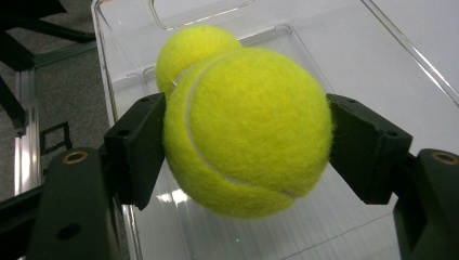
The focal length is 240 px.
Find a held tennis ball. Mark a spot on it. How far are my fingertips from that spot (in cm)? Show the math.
Where the fingertips would meet: pixel (239, 119), depth ≈ 10.8 cm
Held tennis ball: pixel (246, 130), depth ≈ 8.2 cm
Forward = object depth − fingertip depth = 8.2 − 10.8 = -2.6 cm
Right of the fingertips ≈ 0.1 cm
Down from the fingertips ≈ 0.5 cm
Straight-line distance = √(forward² + right² + down²) = √((-2.6)² + 0.1² + 0.5²) = 2.6 cm
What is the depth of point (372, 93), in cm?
19.5
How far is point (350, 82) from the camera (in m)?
0.20
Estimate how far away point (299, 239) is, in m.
0.15
